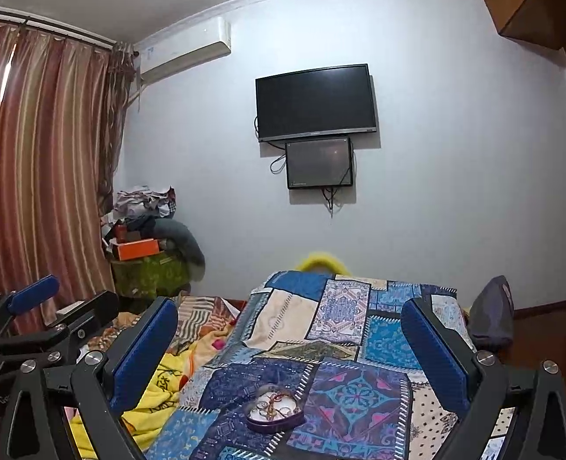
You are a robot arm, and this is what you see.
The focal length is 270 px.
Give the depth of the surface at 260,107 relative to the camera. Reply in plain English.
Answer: In camera coordinates, the surface at 260,107 has a depth of 156.1 centimetres.
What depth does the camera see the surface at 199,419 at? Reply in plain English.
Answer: The image puts the surface at 199,419 at a depth of 38.4 centimetres.
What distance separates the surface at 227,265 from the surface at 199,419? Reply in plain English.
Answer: The 3D distance between the surface at 227,265 and the surface at 199,419 comes to 151.7 centimetres.
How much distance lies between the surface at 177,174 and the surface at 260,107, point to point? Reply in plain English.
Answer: The 3D distance between the surface at 177,174 and the surface at 260,107 comes to 80.8 centimetres.
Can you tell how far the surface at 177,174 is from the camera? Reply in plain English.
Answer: The camera's distance to the surface at 177,174 comes out to 189.1 centimetres.
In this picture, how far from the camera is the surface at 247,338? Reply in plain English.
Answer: Relative to the camera, the surface at 247,338 sits at a depth of 73.8 centimetres.
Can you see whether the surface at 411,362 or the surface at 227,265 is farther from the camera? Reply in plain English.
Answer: Of the surface at 411,362 and the surface at 227,265, the more remote from the camera is the surface at 227,265.
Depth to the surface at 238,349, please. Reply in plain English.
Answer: The estimated depth of the surface at 238,349 from the camera is 62.9 centimetres.
